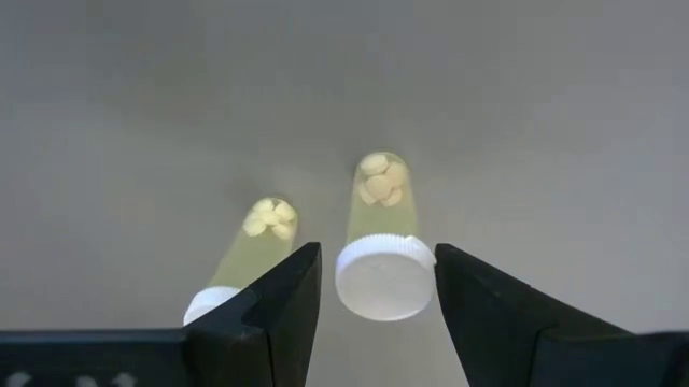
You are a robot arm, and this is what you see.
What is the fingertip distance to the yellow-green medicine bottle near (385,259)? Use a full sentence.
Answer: The straight-line distance between the gripper tips and the yellow-green medicine bottle near (385,259) is 17 millimetres.
